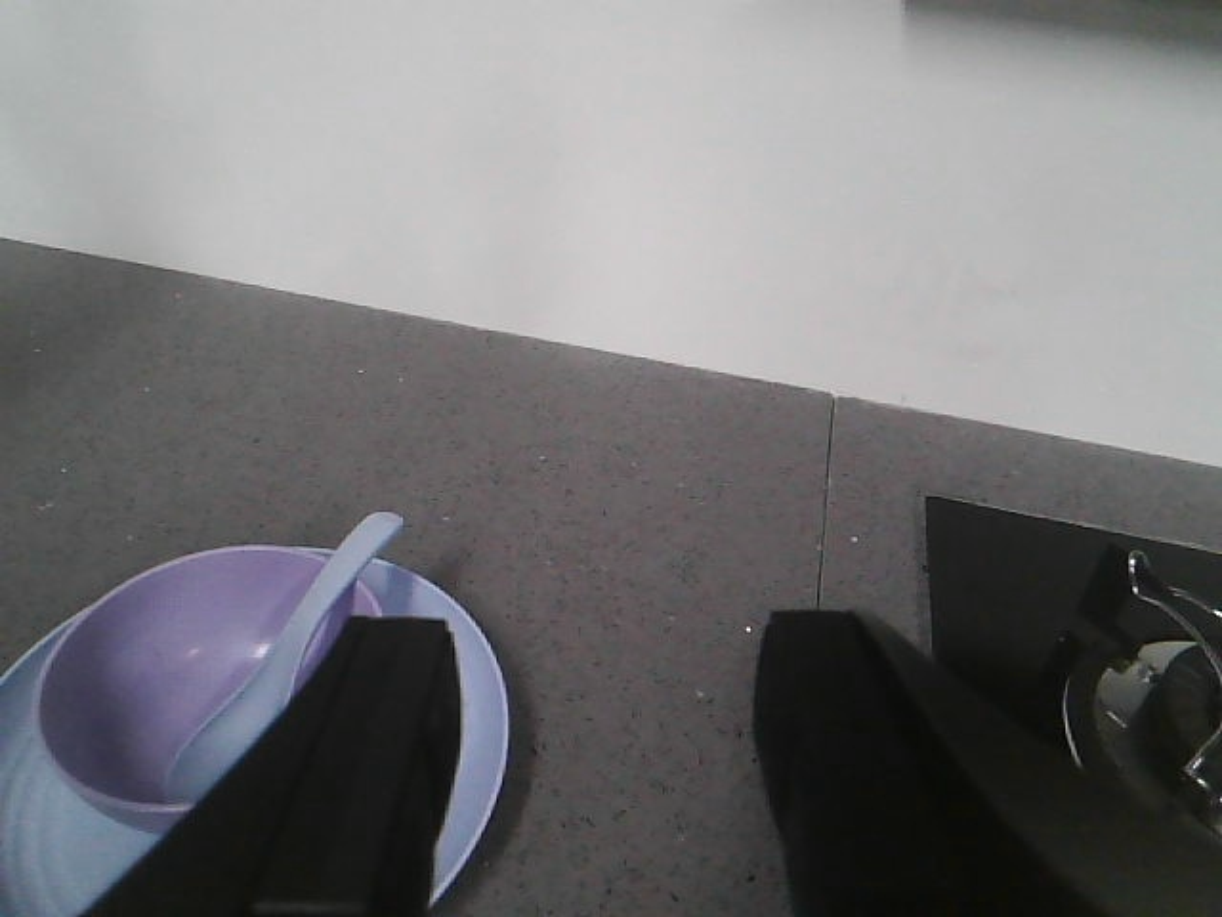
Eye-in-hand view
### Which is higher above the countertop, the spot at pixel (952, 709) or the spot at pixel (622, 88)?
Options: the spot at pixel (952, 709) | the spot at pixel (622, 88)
the spot at pixel (952, 709)

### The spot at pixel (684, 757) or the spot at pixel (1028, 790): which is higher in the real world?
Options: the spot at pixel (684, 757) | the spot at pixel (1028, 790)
the spot at pixel (1028, 790)

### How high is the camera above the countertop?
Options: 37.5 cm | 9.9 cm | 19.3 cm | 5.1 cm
37.5 cm

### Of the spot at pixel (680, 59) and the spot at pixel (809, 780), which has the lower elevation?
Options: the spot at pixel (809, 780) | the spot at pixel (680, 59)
the spot at pixel (680, 59)

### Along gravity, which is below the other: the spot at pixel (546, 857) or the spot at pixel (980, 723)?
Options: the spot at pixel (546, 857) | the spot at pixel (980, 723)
the spot at pixel (546, 857)

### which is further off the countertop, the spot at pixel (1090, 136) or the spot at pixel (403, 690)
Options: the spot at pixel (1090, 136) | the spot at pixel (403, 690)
the spot at pixel (403, 690)

